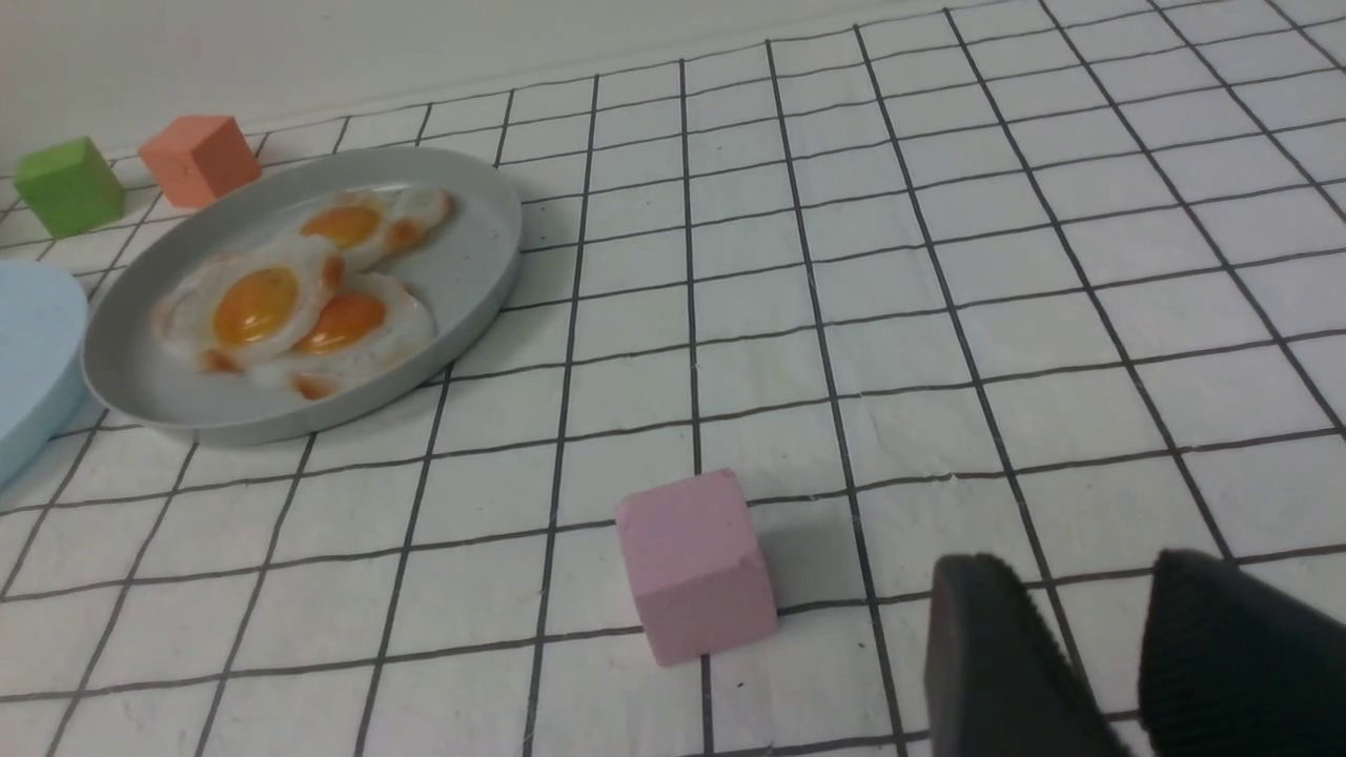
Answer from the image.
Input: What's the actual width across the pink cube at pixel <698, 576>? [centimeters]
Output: 3.4cm
